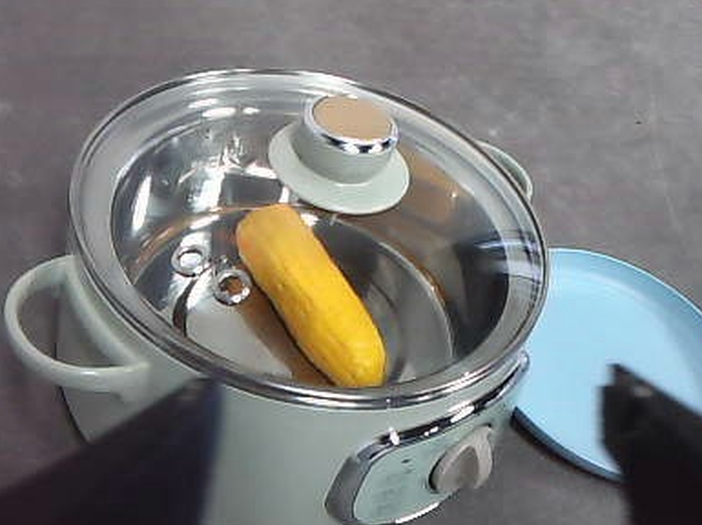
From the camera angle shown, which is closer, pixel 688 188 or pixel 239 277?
pixel 239 277

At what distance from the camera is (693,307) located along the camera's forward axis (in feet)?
2.00

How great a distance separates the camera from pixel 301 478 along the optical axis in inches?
14.61

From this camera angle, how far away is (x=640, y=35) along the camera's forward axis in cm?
99.1

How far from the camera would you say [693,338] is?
1.961ft

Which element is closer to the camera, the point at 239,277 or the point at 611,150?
the point at 239,277

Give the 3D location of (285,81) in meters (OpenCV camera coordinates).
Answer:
(-0.039, -0.107, 0.489)

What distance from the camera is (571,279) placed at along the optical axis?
0.62 metres

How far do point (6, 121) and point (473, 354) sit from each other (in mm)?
413

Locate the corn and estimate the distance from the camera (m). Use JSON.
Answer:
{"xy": [307, 294], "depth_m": 0.460}

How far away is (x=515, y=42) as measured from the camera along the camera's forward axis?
2.954 ft

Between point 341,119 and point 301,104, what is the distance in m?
0.11

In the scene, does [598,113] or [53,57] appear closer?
[53,57]

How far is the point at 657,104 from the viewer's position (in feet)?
2.87

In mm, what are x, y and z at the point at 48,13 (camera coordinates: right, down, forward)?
(-260, -215, 731)

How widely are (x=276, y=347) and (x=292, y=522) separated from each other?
0.11 m

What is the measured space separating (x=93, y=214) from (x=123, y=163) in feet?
0.14

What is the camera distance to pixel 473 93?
803 mm

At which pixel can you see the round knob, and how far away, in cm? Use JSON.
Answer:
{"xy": [341, 137], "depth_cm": 37.9}
